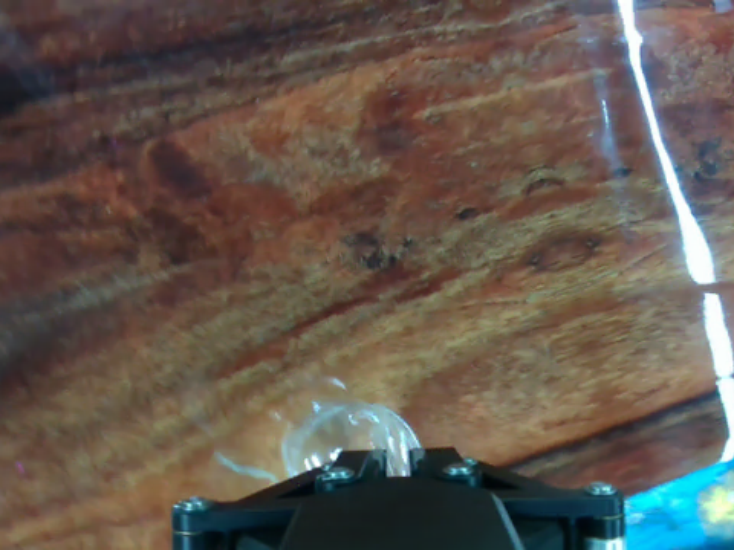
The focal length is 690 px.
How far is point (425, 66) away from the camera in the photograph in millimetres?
584

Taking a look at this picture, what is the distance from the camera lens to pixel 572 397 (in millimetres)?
580

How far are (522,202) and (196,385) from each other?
305mm

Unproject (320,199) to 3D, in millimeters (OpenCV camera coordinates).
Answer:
(-37, -61, 556)

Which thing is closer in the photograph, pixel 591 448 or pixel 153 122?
pixel 153 122

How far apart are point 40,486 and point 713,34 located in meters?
0.683

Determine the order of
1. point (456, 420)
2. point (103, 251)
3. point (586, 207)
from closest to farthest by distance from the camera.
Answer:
point (103, 251) < point (456, 420) < point (586, 207)

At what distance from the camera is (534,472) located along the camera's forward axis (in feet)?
1.862

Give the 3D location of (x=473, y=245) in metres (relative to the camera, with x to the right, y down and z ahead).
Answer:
(0.089, -0.025, 0.576)

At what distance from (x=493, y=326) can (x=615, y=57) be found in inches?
10.64

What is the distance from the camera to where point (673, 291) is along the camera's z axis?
0.606 meters

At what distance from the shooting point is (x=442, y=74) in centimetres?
58.5

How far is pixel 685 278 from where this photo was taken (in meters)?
0.609

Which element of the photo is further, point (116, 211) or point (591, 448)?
point (591, 448)

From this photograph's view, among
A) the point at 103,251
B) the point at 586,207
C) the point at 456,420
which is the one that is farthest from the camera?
the point at 586,207

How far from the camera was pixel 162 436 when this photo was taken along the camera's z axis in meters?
0.518

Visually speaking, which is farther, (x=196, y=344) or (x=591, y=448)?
(x=591, y=448)

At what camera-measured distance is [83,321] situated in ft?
1.693

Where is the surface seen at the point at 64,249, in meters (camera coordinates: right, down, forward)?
(-0.220, -0.018, 0.519)

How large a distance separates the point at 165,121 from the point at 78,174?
7.5 centimetres

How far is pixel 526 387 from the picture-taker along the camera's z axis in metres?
0.573

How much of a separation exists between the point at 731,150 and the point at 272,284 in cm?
43.9

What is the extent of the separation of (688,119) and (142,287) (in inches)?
19.53
